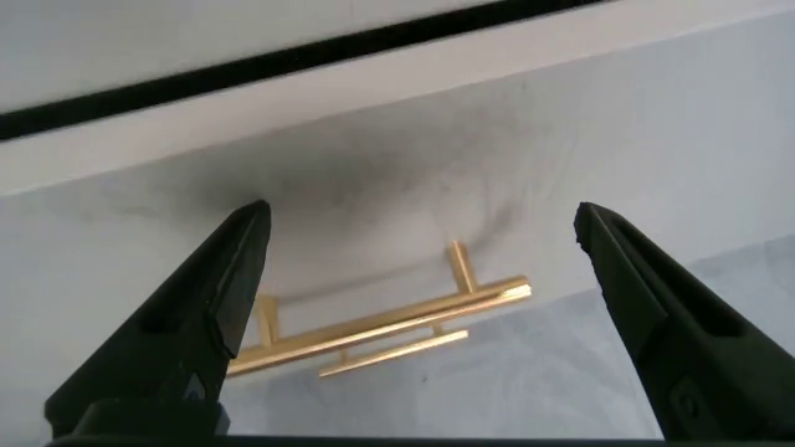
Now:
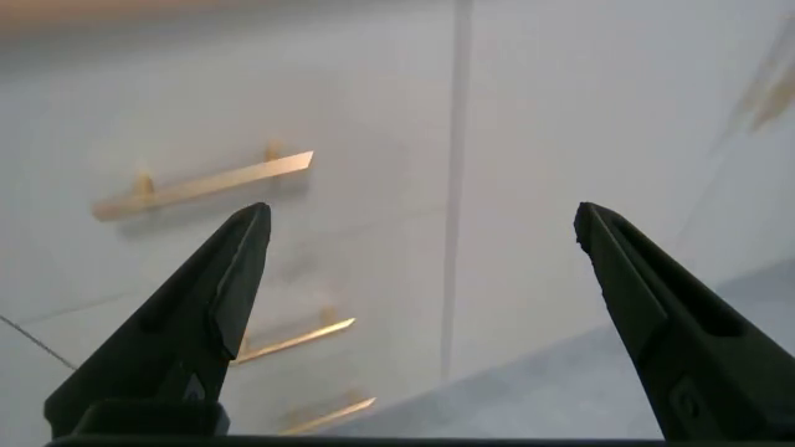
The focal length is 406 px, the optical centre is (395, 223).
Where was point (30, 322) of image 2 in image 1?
out of view
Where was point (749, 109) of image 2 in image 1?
out of view
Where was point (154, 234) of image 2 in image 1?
out of view
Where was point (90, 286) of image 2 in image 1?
out of view
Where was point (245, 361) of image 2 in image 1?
hidden
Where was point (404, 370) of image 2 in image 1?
hidden
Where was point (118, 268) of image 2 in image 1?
out of view
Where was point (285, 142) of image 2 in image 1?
out of view
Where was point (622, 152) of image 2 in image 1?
out of view
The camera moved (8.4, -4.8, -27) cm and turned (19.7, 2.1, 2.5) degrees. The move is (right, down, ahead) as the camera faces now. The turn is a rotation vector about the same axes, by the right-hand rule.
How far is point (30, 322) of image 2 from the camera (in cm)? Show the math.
Same point in image 1: out of view, so can't triangulate
Estimated depth: about 32.0 cm
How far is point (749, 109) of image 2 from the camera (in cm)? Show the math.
Same point in image 1: out of view, so can't triangulate
Estimated depth: about 43.8 cm
